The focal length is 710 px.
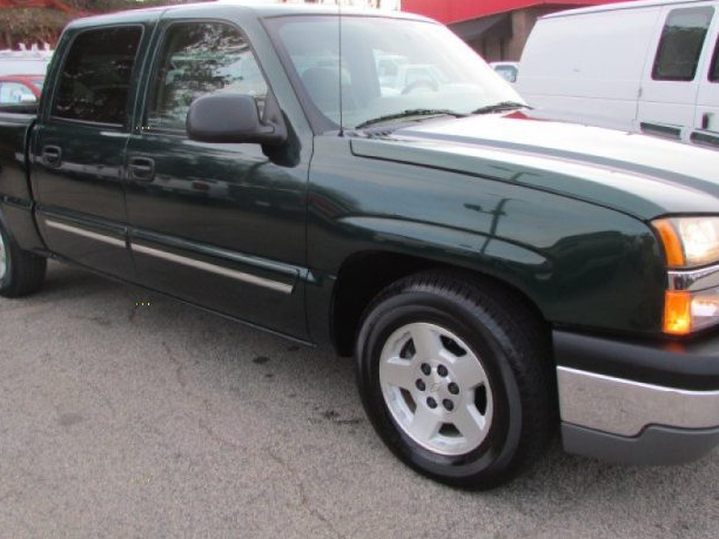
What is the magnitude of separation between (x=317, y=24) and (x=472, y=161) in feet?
4.22

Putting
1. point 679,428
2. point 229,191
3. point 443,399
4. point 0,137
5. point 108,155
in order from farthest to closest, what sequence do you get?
point 0,137, point 108,155, point 229,191, point 443,399, point 679,428

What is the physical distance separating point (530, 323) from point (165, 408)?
6.05 ft

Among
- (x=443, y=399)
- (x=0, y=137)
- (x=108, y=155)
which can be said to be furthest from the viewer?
(x=0, y=137)

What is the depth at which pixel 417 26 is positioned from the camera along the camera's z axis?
3.77m

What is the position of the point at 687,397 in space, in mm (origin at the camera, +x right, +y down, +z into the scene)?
(946, 368, 2038)

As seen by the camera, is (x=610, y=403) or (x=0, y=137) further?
(x=0, y=137)

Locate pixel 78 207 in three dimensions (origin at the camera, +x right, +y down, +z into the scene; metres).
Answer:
(-1.58, -0.35, 4.00)

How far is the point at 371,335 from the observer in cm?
270

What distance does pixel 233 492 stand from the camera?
268 cm

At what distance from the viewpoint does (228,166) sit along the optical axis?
306 cm

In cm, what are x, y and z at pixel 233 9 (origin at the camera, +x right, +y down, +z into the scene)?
(-58, -119, 321)

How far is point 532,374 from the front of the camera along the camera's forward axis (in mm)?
2299

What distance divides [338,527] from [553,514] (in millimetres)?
748

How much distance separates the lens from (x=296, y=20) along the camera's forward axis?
3199 millimetres

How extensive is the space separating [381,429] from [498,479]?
520mm

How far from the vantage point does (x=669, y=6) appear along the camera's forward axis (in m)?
6.13

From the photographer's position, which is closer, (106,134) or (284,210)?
(284,210)

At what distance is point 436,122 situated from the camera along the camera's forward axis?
3062 millimetres

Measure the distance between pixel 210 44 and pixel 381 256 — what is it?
4.60ft

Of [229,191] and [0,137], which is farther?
[0,137]

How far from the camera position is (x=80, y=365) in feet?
12.7

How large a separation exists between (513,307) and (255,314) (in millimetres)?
1289
